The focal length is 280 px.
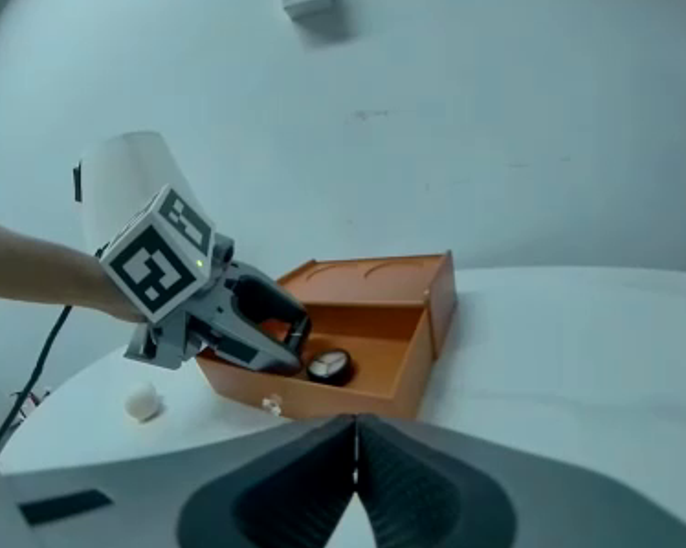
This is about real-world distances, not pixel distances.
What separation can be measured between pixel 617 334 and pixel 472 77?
1.569 feet

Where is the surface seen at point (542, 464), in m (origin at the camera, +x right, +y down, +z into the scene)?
(0.055, 0.054, 0.057)

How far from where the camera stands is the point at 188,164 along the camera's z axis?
54.1 centimetres

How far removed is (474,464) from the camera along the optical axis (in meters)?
0.062

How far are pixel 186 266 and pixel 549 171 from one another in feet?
2.010

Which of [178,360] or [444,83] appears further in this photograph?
[444,83]

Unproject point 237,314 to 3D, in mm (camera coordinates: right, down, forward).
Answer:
(-94, 36, 239)

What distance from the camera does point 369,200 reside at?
1.705 feet

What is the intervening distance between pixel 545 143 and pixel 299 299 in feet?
1.762

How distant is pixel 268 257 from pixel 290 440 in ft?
1.745

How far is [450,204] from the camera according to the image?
19.63 inches

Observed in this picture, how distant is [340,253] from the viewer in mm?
563

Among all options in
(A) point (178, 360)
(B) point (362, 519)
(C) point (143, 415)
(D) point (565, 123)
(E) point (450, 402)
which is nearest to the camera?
(B) point (362, 519)

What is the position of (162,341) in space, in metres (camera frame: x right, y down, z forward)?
(-0.154, 0.057, 0.212)

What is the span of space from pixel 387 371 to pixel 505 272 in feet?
0.996

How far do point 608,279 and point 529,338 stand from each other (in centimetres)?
21.3

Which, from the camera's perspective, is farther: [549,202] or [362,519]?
[549,202]

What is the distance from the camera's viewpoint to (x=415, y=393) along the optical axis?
0.716ft

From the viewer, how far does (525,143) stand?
0.437m

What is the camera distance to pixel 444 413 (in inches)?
8.48

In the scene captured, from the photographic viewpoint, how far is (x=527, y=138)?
433 millimetres

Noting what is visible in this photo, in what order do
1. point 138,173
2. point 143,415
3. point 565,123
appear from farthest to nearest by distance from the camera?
point 565,123 → point 138,173 → point 143,415

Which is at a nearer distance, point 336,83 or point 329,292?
point 329,292
